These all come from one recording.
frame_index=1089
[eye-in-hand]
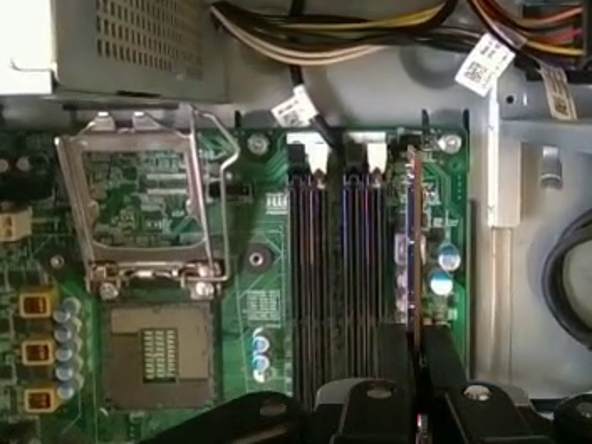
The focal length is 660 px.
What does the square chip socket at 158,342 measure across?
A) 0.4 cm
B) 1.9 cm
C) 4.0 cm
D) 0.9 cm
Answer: C
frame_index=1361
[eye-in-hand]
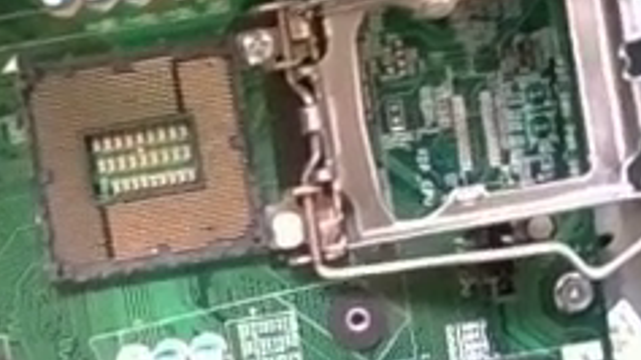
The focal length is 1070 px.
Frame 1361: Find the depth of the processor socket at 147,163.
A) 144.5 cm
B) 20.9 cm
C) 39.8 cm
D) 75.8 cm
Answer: B
